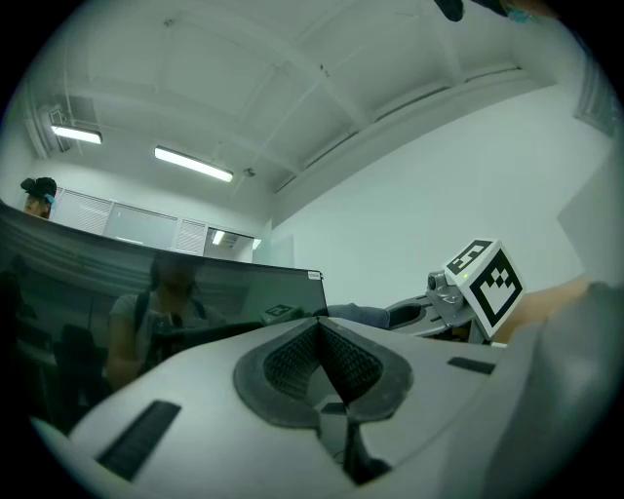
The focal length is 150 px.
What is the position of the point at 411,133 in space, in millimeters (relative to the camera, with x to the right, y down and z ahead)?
(1221, -1414, 1367)

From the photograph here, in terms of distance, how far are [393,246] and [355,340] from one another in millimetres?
1316

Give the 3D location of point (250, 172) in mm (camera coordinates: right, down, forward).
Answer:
(-912, -1031, 1862)

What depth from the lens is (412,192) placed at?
1.14 meters

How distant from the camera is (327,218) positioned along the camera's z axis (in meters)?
1.84

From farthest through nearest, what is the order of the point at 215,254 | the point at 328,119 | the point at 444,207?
1. the point at 215,254
2. the point at 328,119
3. the point at 444,207

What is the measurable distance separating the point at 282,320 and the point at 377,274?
4.247 ft

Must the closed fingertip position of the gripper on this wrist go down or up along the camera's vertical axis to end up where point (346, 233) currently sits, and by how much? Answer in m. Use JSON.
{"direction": "up", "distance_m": 0.187}

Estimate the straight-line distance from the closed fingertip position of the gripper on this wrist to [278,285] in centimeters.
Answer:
5.5

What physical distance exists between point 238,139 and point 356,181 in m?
1.95

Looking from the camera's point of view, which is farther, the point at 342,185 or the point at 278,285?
the point at 342,185

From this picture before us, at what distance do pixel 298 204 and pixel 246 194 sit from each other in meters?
1.20

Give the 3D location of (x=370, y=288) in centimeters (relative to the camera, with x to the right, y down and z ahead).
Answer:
(51.4, 40.4, 128.2)

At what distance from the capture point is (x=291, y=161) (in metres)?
2.55

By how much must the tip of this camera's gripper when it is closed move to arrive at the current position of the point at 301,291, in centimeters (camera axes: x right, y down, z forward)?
(-2.2, -0.2, 4.9)

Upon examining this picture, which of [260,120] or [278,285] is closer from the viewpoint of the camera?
[278,285]

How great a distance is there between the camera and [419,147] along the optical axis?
3.645 ft

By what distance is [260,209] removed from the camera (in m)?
3.02

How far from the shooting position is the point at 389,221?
126.8 centimetres

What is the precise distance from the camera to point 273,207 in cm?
326.6

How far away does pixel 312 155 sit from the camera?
8.427ft

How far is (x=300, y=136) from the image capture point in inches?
84.76

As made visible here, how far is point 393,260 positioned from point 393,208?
1.612ft

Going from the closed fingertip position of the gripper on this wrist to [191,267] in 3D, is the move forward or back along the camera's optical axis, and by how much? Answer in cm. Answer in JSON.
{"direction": "back", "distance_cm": 2.1}

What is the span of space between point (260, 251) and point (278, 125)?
1.87 m

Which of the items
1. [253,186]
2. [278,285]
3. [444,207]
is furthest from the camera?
[253,186]

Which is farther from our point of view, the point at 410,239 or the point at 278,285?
the point at 410,239
